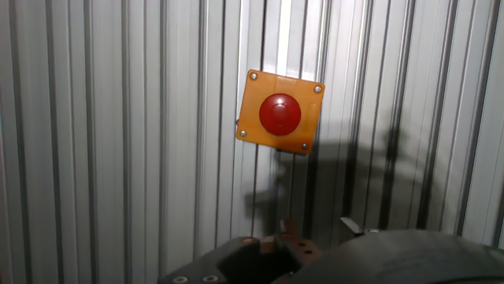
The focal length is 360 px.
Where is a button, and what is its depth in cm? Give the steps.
Pixel: (280, 110)
Edges: (259, 114), (300, 114)
Size in the image = 300 - 259 = 41 px
True size: about 3.9 cm
Depth = focal length * true size / size in the image = 360 * 3.9 / 41 = 34.2 cm
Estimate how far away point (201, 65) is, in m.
0.412
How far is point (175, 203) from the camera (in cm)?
44.3
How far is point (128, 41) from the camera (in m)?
0.413
